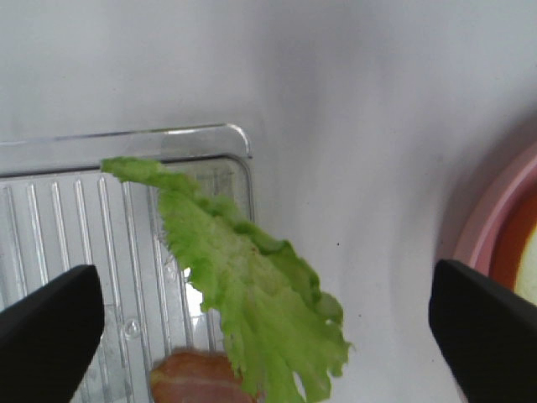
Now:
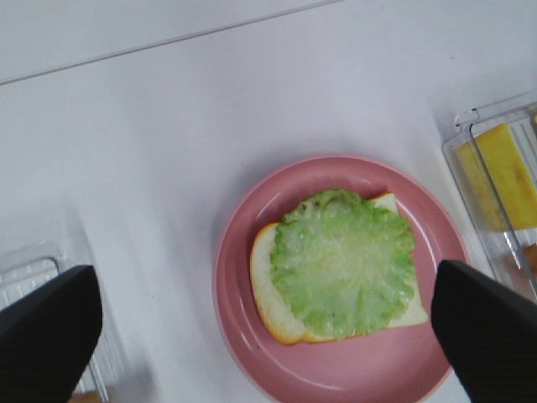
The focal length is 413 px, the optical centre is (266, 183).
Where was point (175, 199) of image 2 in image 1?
[413, 101]
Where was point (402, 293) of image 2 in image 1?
out of view
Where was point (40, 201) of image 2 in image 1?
[205, 47]
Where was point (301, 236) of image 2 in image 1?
out of view
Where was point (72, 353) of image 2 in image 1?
on the gripper
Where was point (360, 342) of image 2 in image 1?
out of view
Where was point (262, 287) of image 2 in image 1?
[530, 288]
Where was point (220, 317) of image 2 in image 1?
hidden
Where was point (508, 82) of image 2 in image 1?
out of view
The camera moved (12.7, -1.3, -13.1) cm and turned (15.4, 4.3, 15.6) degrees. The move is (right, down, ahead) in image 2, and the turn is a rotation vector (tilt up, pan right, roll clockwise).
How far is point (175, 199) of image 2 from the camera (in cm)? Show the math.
Match in image 1: (413, 101)
Lens distortion: small
With the camera's turn undone = (413, 101) rotated by (-15.4, -4.3, -15.6) degrees = (364, 182)
Shift in x = 364 - 175 = 189 px
Pixels from centre = 364 - 266 = 98 px
Depth = (focal length * move right - pixels from centre * move ahead) / shift = (413 * 12.7 - 98 * (-13.1)) / 189 = (5245.1 - (-1283.8)) / 189 = 6528.9 / 189 = 34.5 cm
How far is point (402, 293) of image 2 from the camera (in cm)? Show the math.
Match in image 1: out of view, so can't triangulate
Depth ~ 32.9 cm
